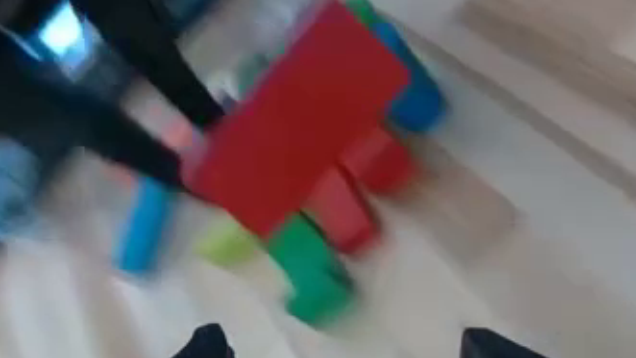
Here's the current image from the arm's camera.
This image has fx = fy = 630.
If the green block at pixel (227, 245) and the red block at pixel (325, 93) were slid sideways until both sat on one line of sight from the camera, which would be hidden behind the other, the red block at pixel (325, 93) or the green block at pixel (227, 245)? The green block
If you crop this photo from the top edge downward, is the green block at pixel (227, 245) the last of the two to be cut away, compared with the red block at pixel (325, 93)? Yes
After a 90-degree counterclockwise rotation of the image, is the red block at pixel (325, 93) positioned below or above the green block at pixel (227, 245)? Above
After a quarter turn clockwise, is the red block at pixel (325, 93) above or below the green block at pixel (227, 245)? Below
